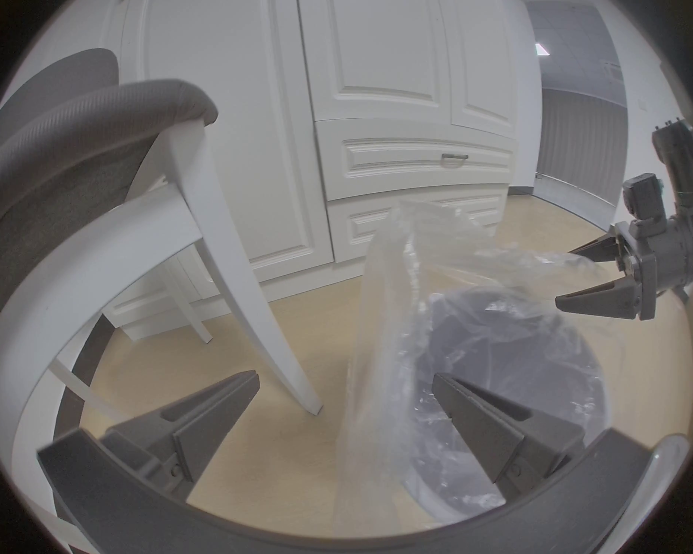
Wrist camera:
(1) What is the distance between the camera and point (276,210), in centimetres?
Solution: 42.5 centimetres
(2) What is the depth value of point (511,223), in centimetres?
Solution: 91.6 centimetres
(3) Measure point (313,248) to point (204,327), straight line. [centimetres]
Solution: 37.3 centimetres
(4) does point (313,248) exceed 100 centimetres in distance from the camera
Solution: no
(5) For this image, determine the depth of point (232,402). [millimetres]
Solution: 66 millimetres
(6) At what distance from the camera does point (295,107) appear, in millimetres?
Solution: 313 millimetres
